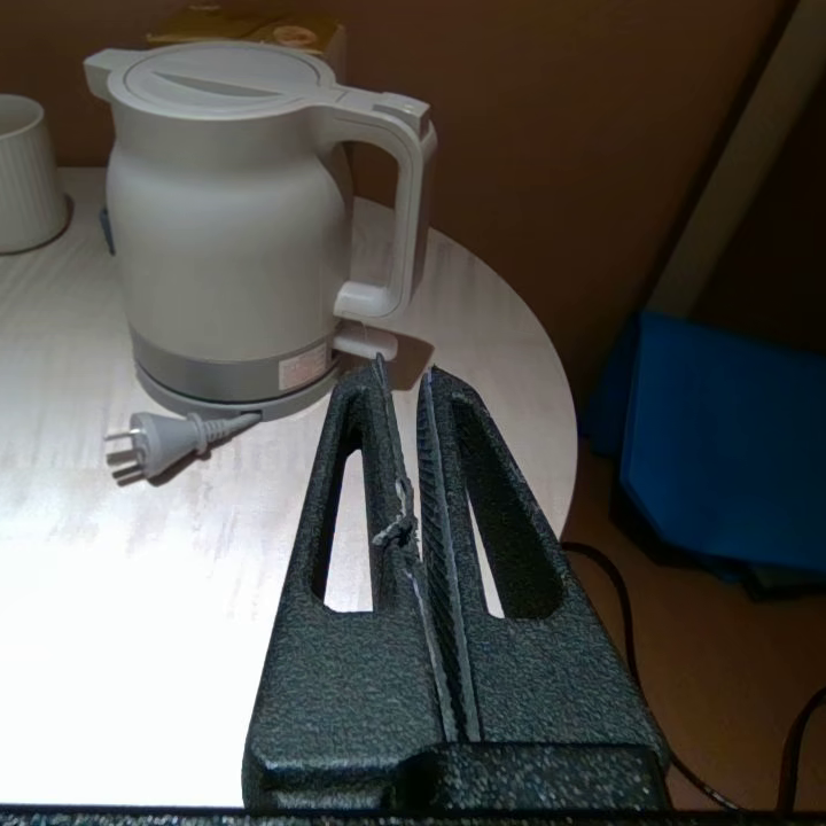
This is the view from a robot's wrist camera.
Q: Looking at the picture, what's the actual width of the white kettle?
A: That'd be about 171 mm.
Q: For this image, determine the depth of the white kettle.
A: It's roughly 361 mm from the lens.
